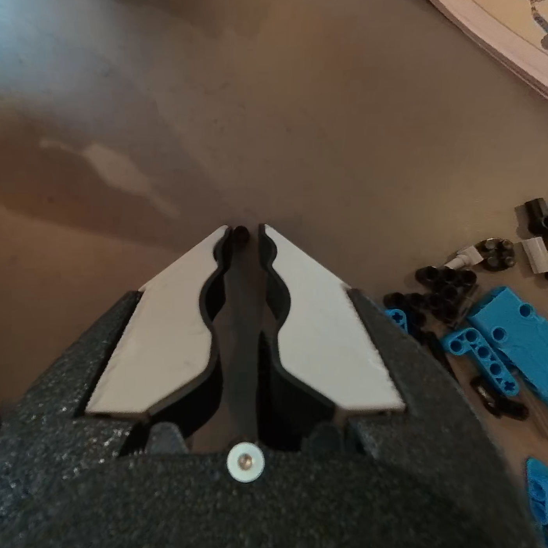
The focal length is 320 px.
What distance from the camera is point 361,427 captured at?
0.06 meters

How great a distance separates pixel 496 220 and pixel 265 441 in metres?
0.15

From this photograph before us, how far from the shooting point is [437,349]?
5.79 inches

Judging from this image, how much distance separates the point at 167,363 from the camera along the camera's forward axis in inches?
2.83

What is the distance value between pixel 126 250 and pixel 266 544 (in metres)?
0.14

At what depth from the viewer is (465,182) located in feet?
0.53

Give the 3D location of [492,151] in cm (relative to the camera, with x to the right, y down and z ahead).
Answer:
(10.8, -6.2, 16.5)

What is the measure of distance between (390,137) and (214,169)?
0.09 m

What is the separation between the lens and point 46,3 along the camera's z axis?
0.17m

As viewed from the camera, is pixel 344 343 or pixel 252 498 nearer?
pixel 252 498

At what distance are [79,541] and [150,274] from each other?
11.8 centimetres

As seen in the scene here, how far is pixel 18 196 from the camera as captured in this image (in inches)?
5.95

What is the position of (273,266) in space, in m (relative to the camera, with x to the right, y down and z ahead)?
(-0.001, -0.003, 0.106)

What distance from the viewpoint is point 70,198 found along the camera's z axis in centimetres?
15.2

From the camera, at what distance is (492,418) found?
0.487 feet

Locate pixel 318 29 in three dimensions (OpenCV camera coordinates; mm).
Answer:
(24, -136, 171)

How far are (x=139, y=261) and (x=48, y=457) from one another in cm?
10.7

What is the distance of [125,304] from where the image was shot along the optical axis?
0.09 meters

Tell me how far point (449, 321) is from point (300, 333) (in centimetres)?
9.7

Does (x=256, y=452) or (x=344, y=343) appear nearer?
(x=256, y=452)
